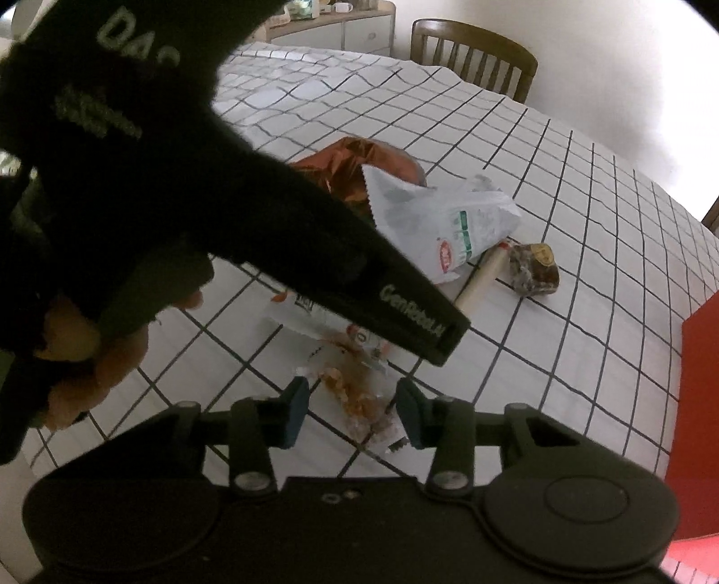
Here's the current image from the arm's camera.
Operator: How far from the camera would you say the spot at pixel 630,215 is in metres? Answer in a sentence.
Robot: The depth is 0.286 m.
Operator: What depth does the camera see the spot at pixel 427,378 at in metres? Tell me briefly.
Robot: Depth: 0.177 m.
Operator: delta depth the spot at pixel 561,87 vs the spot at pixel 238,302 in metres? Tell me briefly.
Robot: 0.574 m farther.
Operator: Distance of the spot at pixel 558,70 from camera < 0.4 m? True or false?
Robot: false
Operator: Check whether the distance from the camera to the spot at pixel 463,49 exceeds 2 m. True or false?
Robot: false
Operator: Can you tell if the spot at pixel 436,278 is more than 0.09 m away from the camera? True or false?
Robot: true
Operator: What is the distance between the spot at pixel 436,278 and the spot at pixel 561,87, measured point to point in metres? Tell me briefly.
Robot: 1.068 m
